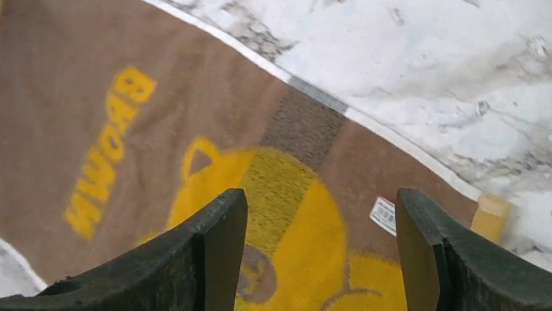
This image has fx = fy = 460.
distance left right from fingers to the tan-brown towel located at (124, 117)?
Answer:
Left: 16.4 cm.
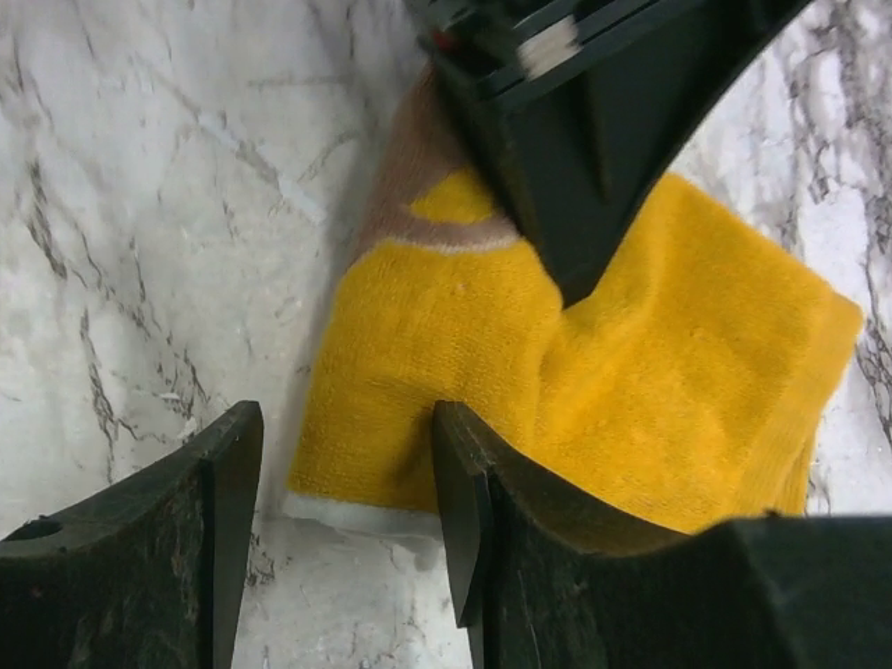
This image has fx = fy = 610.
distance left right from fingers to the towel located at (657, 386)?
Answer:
Right: 9.4 cm.
